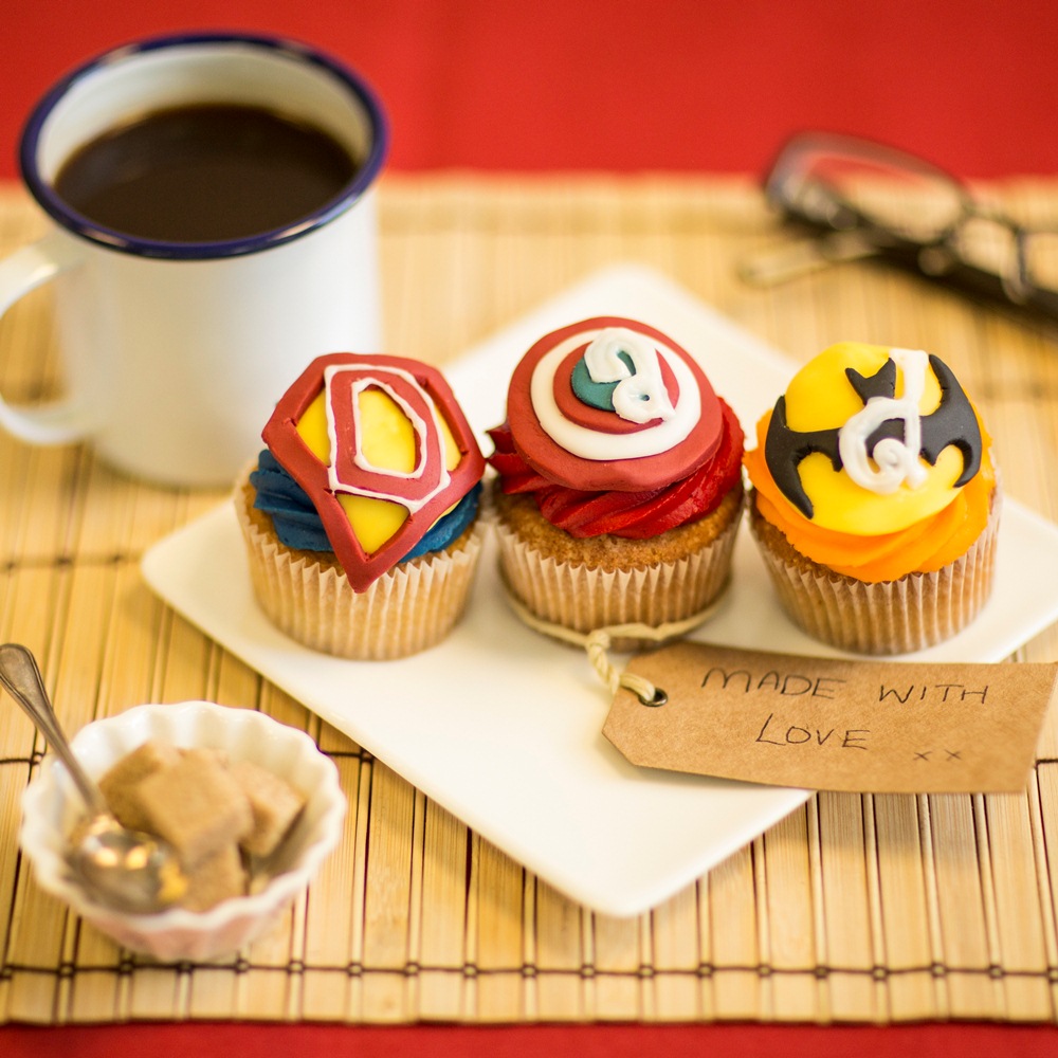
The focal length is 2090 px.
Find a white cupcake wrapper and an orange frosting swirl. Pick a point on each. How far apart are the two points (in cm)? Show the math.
White cupcake wrapper: pixel (888, 601), depth ≈ 51.3 cm
Orange frosting swirl: pixel (880, 547), depth ≈ 49.4 cm
Offset in the image plane ≈ 1.4 cm
Depth offset = 51.3 - 49.4 = 1.9 cm
Total distance = √(offset in the image plane² + depth offset²) = √(1.4² + 1.9²) = 2.4 cm
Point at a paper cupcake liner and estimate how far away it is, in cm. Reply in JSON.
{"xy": [351, 612], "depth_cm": 51.7}
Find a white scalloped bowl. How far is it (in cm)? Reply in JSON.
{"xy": [213, 733], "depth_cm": 49.4}
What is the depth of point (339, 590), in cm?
51.1
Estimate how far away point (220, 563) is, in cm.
55.4
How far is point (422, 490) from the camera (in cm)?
49.6
